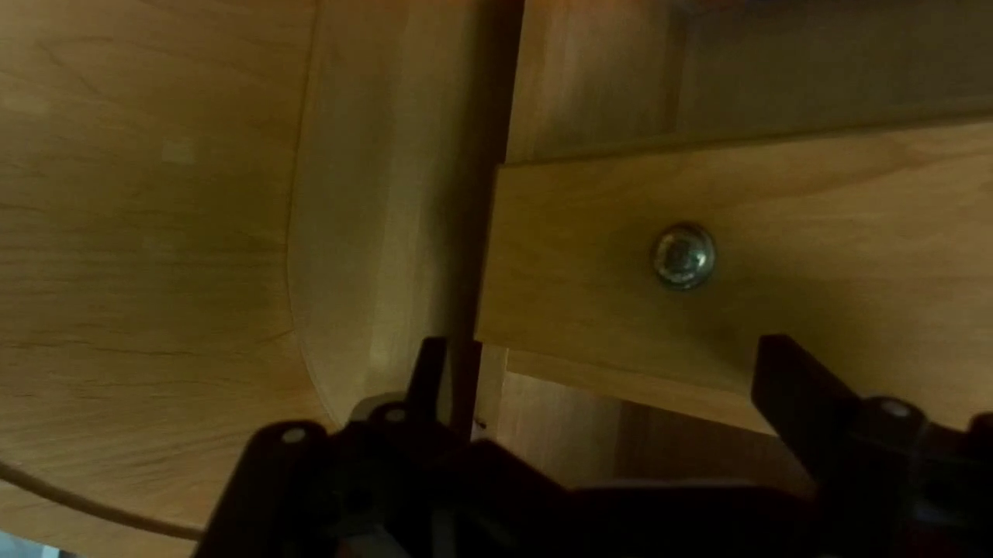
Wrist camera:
How far does the knob lie from the point of view of this shot? Give it in centimetres. Not visible? Then just say "unknown".
Answer: 17.5 cm.
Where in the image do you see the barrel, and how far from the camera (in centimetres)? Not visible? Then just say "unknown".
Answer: unknown
